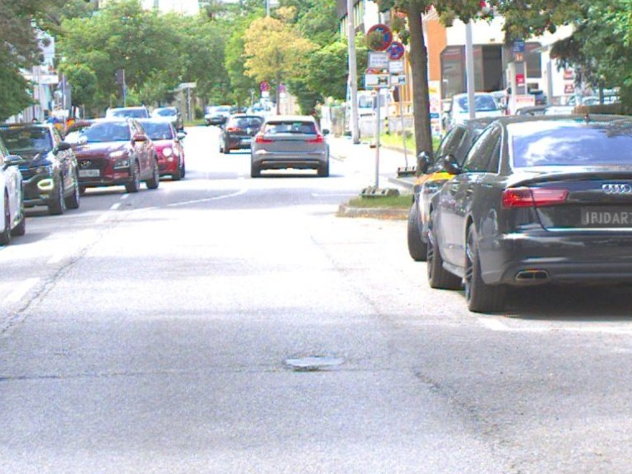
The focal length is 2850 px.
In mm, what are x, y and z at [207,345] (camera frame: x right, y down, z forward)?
(-715, 709, 18744)

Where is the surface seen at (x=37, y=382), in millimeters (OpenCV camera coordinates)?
(-1590, 828, 16292)

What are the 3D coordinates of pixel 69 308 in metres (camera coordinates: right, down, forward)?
(-1.94, 0.56, 22.42)

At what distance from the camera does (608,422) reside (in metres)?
14.1

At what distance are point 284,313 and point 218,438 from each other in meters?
8.39

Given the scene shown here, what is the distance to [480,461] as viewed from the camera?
12449 millimetres

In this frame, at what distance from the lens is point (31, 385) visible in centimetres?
1616

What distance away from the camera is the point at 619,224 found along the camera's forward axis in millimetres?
20228

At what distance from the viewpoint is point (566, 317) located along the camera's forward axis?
69.2 ft

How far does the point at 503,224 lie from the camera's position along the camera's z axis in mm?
20994

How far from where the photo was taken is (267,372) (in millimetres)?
16638

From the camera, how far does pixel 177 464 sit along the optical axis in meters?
12.5

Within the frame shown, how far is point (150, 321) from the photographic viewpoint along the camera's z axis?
68.8ft
